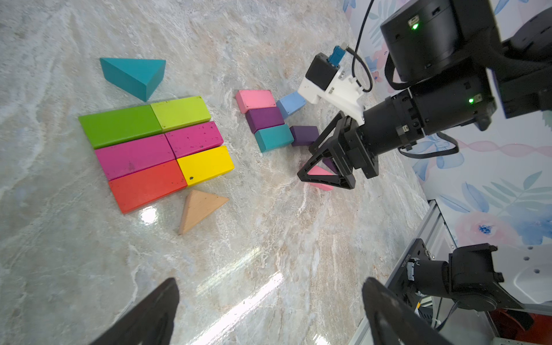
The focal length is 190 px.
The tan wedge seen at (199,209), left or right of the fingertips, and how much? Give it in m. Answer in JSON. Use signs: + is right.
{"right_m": -0.072}

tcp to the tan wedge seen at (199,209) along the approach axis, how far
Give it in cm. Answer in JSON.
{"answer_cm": 9.6}

